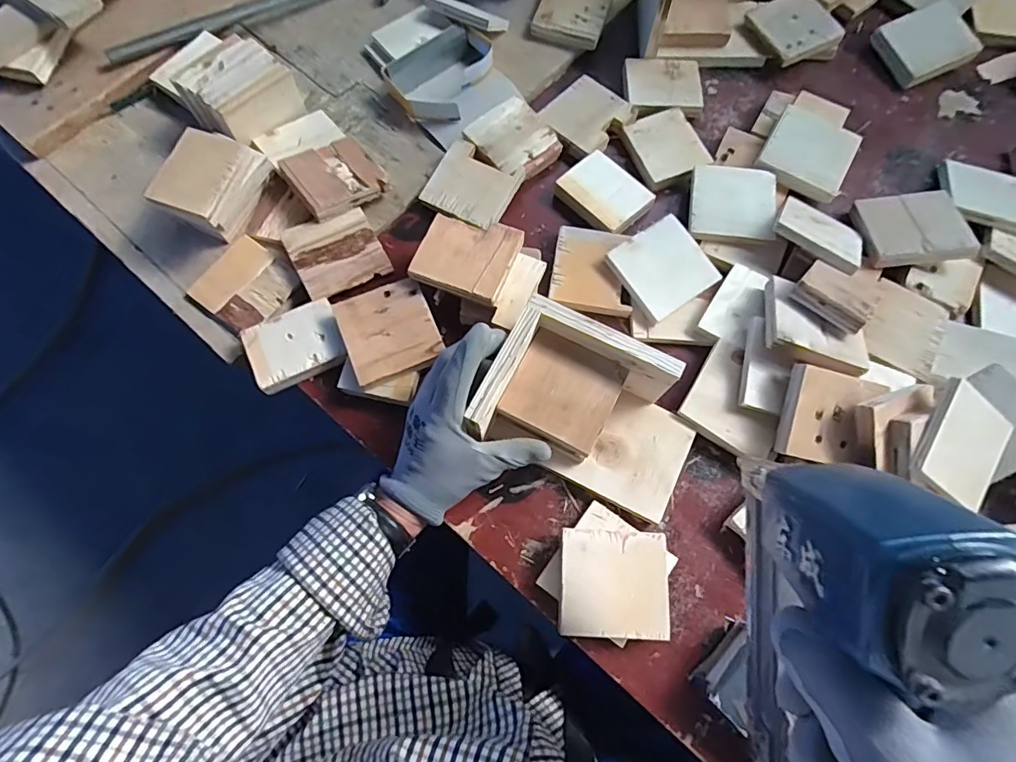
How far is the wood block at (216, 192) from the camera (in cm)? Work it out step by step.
Edge pixels: (166, 158), (256, 206)
Real span ~ 10.9 cm
Apparent span = sqrt((256 - 166)**2 + (206 - 158)**2) = 102 px
Focal length ~ 500 px
Distance from the camera = focal length * real span / apparent span = 500 * 10.9 / 102 = 53.4 cm
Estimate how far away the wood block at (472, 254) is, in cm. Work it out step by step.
Edge pixels: (422, 238), (509, 271)
Real span ~ 9.2 cm
Apparent span = sqrt((509 - 422)**2 + (271 - 238)**2) = 93 px
Distance from the camera = focal length * real span / apparent span = 500 * 9.2 / 93 = 49.5 cm
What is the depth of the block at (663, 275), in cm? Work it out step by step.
Edge pixels: (627, 292), (698, 244)
Real span ~ 9.0 cm
Apparent span = sqrt((698 - 627)**2 + (292 - 244)**2) = 86 px
Distance from the camera = focal length * real span / apparent span = 500 * 9.0 / 86 = 52.3 cm
